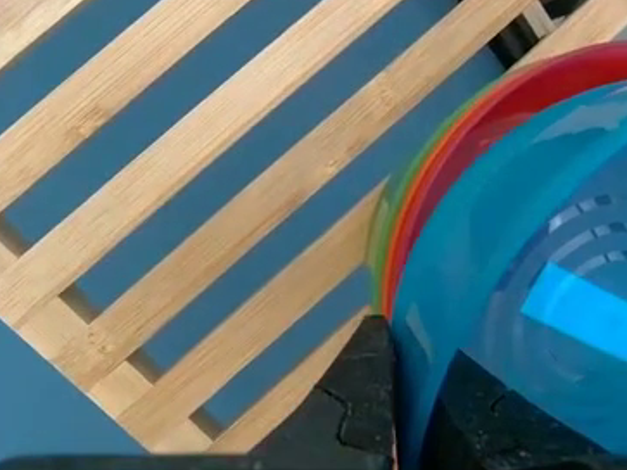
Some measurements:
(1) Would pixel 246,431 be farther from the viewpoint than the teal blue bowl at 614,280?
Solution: Yes
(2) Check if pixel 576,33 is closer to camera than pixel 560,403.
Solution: No
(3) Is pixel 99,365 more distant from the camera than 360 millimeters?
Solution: No
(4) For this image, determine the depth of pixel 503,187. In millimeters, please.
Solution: ~97 millimeters
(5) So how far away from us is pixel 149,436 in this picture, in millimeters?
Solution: ~174 millimeters
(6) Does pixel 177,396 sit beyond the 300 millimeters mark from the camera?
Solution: No
